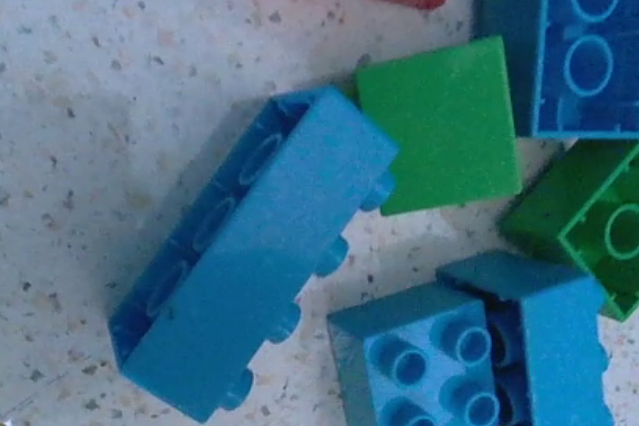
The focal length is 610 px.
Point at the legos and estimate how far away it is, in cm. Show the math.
Pixel: (450, 126)
Endpoints: (426, 54), (458, 204)
Size in the image = √((458 - 426)² + (204 - 54)²) = 153 px
Physical size ≈ 3.1 cm
Depth = focal length · physical size / size in the image = 610 · 3.1 / 153 = 12.4 cm
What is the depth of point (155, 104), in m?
0.131
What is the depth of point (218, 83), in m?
0.134
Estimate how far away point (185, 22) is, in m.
0.130
